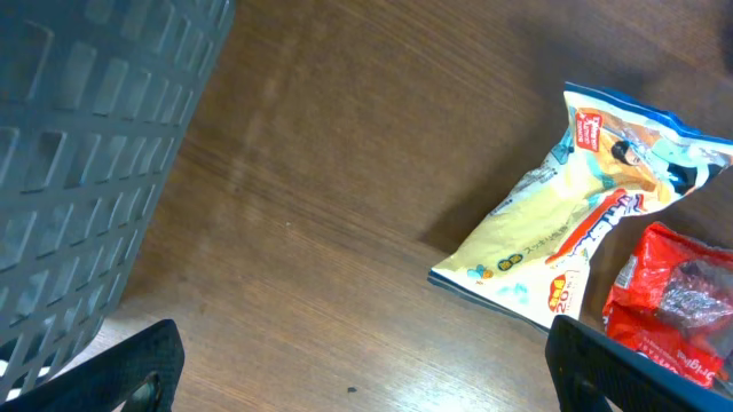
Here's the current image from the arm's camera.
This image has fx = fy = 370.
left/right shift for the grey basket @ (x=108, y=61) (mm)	left by 110
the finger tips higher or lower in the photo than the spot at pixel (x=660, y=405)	higher
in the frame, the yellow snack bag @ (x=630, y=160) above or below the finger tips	above
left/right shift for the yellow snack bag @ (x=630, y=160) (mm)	right by 169
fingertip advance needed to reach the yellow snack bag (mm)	154
